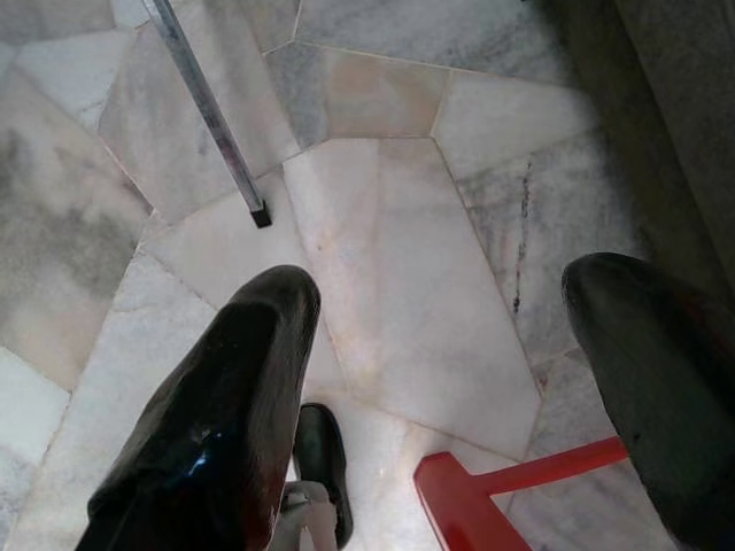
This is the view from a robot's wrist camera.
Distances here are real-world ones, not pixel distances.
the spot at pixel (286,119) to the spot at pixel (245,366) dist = 27 in.
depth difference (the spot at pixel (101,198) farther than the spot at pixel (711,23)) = 11 in.
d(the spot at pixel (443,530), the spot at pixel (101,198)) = 25 in.
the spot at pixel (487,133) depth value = 27 in.
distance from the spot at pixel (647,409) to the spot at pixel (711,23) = 19 in.
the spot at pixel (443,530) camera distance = 19 in.
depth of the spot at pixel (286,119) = 27 in.
